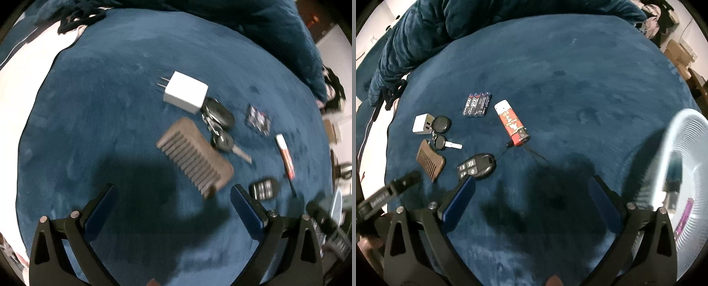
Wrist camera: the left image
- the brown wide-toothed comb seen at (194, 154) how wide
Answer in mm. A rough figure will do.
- Roughly 45 mm
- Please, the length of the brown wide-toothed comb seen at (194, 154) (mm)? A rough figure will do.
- Roughly 93 mm
